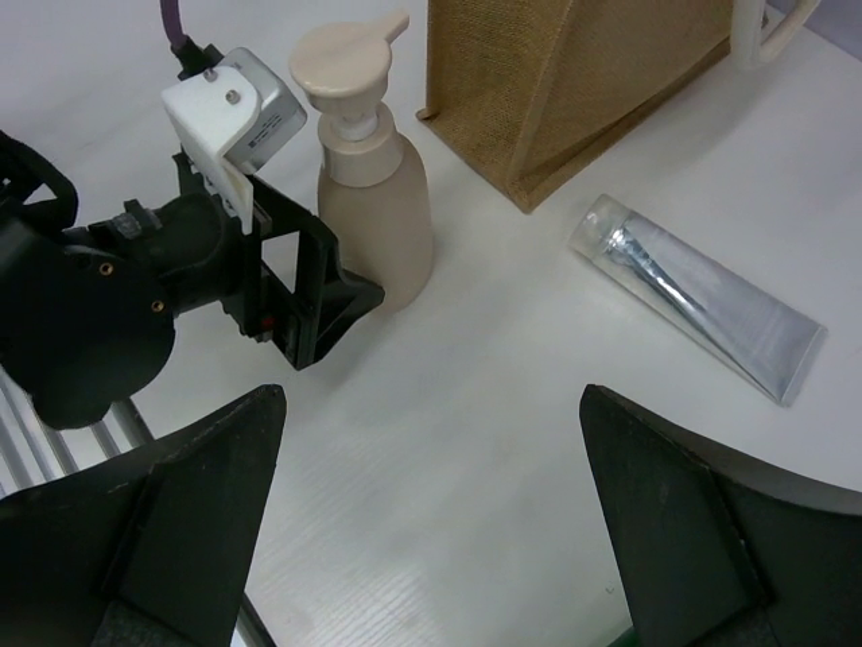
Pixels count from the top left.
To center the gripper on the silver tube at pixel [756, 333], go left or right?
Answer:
right
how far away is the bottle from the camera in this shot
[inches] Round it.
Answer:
12in
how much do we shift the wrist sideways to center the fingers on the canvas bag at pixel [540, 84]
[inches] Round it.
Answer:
right 3in
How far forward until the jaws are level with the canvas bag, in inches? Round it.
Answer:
10in
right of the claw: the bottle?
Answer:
no
